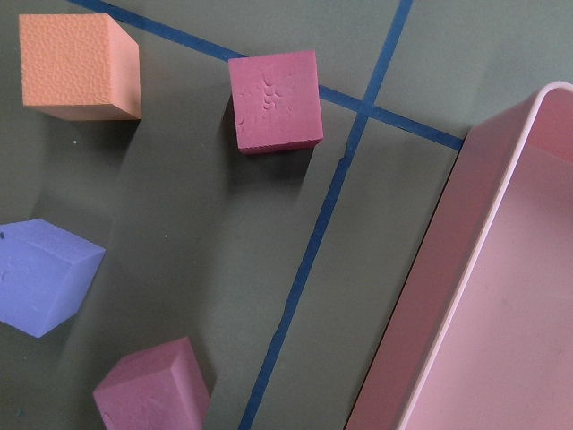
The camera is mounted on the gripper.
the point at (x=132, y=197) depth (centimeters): 34.2
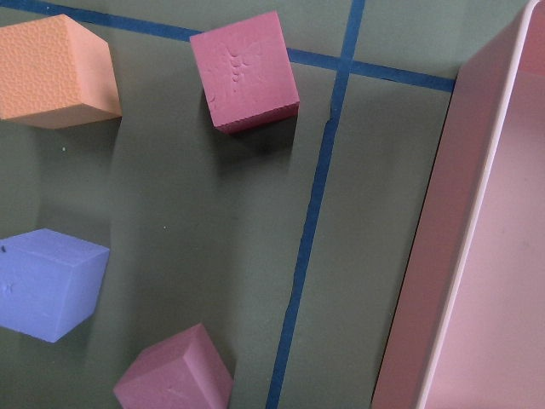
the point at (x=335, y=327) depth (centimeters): 33.1
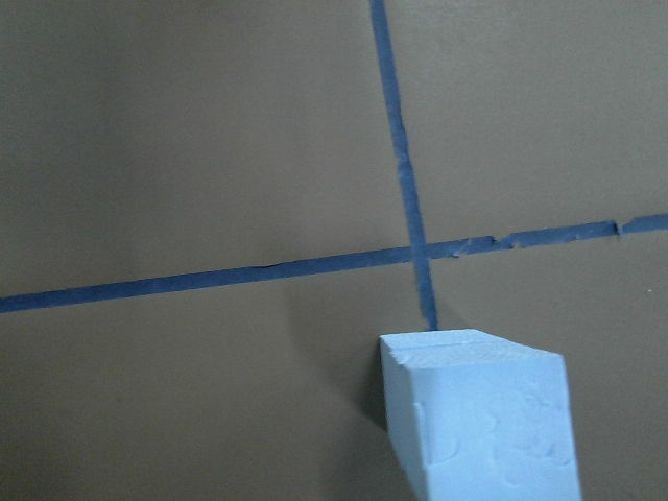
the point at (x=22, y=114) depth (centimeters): 30.4
